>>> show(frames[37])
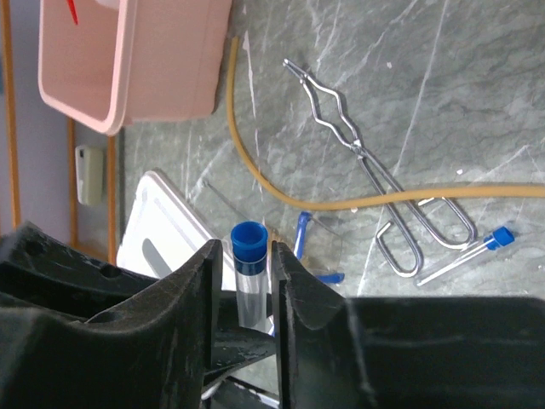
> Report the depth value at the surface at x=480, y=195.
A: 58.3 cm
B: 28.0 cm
B: 28.0 cm
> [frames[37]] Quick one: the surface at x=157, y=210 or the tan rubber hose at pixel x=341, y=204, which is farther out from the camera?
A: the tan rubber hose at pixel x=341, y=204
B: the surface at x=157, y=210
B: the surface at x=157, y=210
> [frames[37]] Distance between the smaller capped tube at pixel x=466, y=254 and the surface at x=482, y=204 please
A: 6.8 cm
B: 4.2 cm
B: 4.2 cm
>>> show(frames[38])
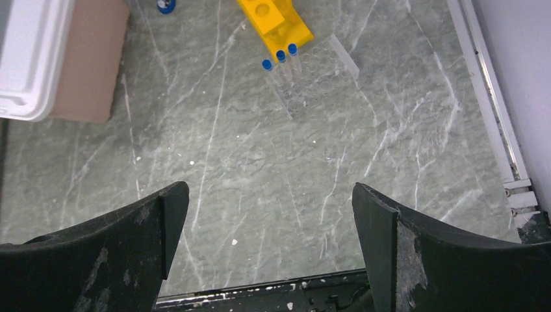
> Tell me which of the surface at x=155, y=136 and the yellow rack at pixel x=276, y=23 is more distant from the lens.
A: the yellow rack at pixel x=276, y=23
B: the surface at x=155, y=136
B: the surface at x=155, y=136
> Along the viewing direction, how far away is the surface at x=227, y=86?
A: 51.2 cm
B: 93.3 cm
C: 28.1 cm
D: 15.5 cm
A: 51.2 cm
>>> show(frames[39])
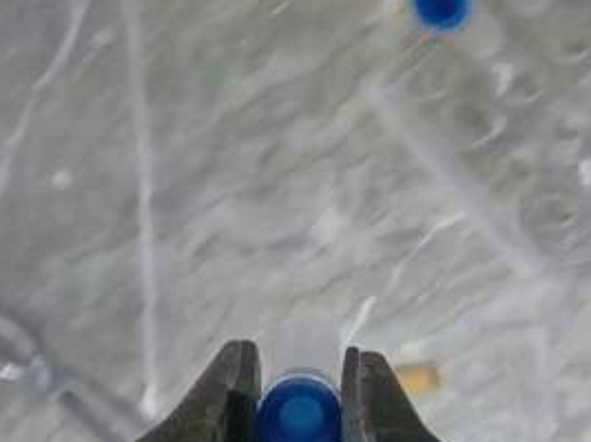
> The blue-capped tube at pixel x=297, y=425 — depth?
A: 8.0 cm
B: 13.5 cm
B: 13.5 cm
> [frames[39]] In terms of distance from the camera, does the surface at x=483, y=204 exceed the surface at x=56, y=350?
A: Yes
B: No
B: No
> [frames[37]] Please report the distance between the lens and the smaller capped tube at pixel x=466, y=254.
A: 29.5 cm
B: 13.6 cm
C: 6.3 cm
A: 29.5 cm
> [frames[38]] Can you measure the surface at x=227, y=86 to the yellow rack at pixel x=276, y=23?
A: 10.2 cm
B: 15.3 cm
B: 15.3 cm
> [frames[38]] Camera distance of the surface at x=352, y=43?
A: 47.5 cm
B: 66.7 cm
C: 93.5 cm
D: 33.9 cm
A: 47.5 cm
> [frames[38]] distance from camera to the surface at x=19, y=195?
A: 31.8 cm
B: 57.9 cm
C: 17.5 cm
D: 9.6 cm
B: 57.9 cm
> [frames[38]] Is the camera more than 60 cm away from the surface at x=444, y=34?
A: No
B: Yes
A: No
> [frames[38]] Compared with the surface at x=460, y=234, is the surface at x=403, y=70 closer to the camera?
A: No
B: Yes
A: No
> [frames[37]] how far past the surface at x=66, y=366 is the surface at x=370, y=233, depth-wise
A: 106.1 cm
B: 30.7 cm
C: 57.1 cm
B: 30.7 cm
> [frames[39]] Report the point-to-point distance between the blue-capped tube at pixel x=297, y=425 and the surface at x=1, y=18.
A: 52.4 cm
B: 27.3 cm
B: 27.3 cm
